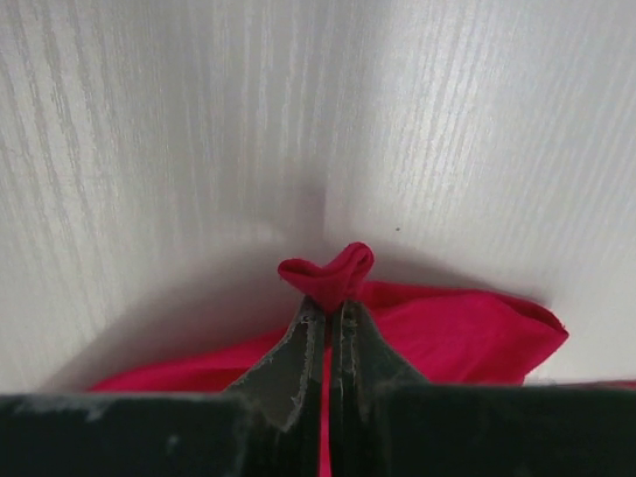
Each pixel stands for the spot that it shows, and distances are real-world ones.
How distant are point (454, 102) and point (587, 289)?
0.335ft

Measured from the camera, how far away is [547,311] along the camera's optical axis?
189 millimetres

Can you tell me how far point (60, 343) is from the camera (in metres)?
0.173

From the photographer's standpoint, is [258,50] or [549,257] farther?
[549,257]

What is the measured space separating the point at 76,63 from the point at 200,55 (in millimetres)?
29

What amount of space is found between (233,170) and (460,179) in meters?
0.069

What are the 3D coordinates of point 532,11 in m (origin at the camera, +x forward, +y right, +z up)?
(0.128, 0.056, 0.059)

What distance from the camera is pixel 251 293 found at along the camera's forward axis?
171 millimetres

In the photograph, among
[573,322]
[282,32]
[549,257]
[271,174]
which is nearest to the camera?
[282,32]

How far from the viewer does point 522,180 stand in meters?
0.158

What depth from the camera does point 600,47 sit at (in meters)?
0.135

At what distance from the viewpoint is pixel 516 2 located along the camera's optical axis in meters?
0.126

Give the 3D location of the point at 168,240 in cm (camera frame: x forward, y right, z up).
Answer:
(15.5, -4.5, -0.1)

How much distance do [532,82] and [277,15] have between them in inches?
2.88

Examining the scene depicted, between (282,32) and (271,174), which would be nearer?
(282,32)

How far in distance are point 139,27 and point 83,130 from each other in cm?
3.1

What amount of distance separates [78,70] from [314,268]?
7.8cm

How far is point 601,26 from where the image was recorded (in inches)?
5.20

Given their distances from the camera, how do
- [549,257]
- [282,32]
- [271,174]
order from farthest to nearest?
[549,257], [271,174], [282,32]

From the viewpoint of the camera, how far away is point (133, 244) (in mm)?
154

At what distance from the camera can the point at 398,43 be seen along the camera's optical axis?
0.424ft

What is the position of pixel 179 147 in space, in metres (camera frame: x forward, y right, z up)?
(0.138, -0.037, 0.025)

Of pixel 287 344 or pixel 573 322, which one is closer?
pixel 287 344
